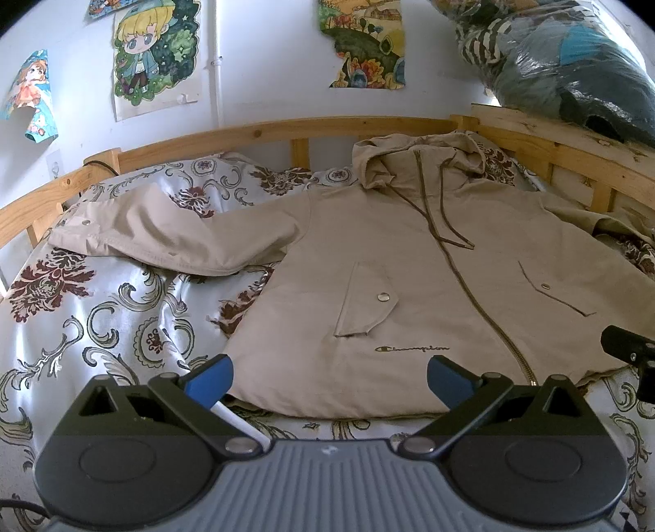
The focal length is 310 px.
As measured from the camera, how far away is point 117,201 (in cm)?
43.9

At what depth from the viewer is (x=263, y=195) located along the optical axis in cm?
65.2

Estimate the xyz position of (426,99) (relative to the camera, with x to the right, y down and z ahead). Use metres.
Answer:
(0.300, -0.576, 0.791)

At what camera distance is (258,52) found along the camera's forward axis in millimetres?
619

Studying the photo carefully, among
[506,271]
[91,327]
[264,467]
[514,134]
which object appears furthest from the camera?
[514,134]

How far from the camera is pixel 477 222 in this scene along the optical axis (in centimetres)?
53.6

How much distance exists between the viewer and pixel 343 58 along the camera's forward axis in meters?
0.682

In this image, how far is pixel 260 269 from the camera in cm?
45.0

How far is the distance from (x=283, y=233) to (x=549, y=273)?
17.20 inches

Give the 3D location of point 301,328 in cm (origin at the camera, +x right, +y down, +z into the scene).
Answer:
(-3.3, 5.0, 32.8)

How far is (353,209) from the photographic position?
57.7cm

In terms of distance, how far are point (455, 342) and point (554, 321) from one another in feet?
0.483

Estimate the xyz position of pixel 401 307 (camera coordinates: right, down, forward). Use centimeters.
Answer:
(8.7, 3.0, 36.6)

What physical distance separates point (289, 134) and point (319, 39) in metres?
0.305

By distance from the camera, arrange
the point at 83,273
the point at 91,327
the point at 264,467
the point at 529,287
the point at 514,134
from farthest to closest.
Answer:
the point at 514,134 → the point at 529,287 → the point at 83,273 → the point at 91,327 → the point at 264,467

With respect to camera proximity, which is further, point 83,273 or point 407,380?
point 83,273

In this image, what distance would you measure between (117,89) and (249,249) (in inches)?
26.55

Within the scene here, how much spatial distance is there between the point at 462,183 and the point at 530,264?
24.9 centimetres

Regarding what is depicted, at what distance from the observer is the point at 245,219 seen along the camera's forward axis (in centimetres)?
55.9

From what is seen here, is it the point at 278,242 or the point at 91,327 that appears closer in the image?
the point at 91,327

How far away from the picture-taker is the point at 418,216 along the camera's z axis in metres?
0.569

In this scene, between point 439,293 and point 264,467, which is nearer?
point 264,467

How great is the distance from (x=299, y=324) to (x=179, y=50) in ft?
2.596
